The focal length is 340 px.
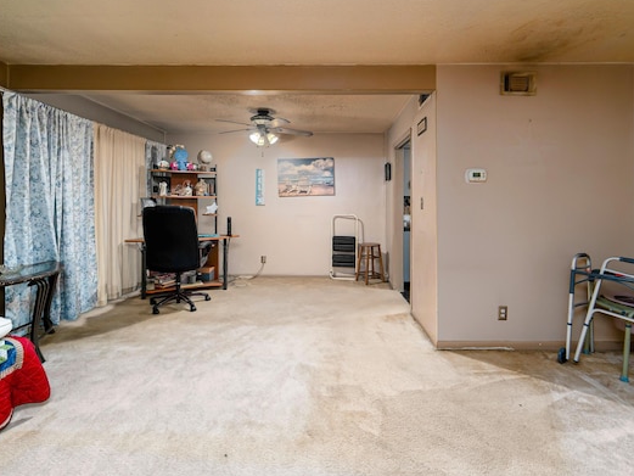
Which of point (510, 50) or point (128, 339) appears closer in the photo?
point (510, 50)

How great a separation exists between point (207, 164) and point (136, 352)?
10.7 ft

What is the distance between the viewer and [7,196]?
2.83m

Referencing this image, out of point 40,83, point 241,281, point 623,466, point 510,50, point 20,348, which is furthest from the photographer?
point 241,281

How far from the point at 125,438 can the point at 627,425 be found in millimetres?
2490

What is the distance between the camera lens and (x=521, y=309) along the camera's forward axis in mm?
2644

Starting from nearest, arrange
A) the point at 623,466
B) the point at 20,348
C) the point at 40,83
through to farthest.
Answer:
the point at 623,466
the point at 20,348
the point at 40,83

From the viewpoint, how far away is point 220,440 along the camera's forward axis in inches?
65.5

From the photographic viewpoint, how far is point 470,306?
2680 mm

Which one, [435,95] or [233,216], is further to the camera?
[233,216]

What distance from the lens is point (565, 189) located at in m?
2.57

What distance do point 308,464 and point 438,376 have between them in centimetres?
113

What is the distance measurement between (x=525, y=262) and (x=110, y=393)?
304cm

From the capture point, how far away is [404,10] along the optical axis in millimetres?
1912

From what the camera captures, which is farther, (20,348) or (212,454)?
(20,348)

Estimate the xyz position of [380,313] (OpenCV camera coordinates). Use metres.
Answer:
(0.70, 0.82, 3.66)

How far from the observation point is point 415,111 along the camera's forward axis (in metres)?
3.32

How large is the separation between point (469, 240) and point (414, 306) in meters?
1.12

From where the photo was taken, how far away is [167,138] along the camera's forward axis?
562 centimetres

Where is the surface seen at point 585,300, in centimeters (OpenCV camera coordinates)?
(215, 49, 260)

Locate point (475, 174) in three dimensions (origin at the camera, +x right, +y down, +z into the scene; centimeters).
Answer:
(126, -50, 262)

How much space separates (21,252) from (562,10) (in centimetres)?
425

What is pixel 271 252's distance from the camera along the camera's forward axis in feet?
18.9
